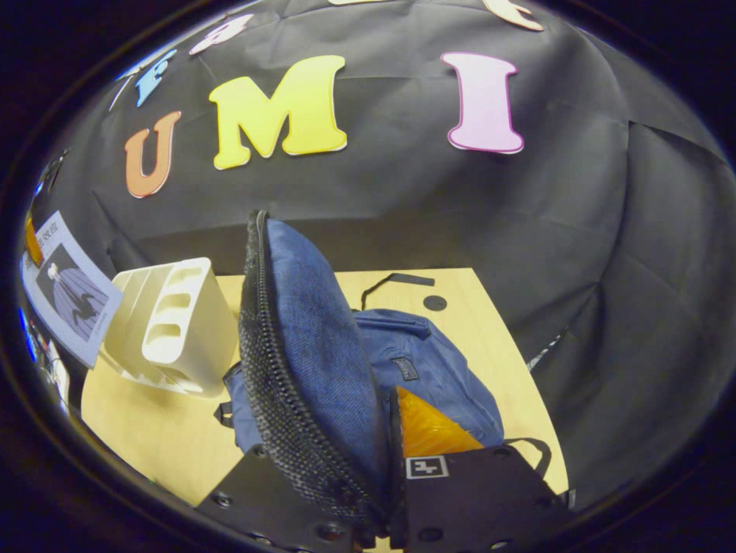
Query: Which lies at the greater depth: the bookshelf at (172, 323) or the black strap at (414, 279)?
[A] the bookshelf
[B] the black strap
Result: B
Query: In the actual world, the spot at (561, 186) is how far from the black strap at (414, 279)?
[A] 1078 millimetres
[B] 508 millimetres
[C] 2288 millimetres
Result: B
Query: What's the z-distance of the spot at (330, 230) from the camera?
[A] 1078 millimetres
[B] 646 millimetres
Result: B
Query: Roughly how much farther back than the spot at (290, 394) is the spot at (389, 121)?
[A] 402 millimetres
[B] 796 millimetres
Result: A
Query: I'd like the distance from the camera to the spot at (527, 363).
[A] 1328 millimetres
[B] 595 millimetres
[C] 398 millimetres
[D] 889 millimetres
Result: D
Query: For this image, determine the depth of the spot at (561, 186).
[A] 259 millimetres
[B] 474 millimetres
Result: B
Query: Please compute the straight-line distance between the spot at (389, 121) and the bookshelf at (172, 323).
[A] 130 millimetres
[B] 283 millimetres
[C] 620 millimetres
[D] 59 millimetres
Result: C
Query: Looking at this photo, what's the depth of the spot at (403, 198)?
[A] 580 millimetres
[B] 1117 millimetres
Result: A
